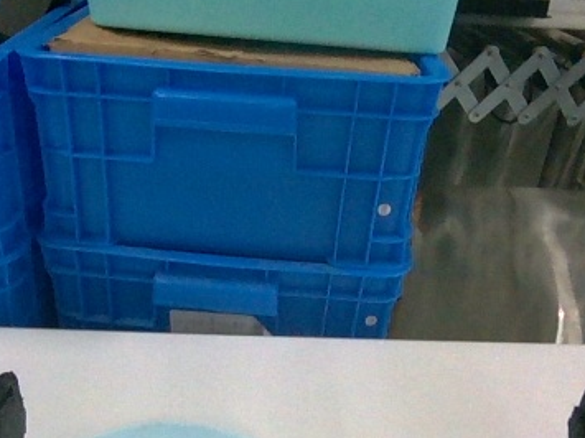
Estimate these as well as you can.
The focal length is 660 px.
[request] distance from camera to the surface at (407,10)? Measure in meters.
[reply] 0.520 m.
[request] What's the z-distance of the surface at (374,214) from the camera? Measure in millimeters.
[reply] 523 mm.
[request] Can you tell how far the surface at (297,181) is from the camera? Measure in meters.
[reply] 0.512 m.
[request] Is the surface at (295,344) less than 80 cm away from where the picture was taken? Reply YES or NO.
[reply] YES.
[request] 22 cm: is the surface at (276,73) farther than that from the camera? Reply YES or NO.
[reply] YES.
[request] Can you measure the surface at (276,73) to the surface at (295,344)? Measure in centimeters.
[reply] 21.0 cm.
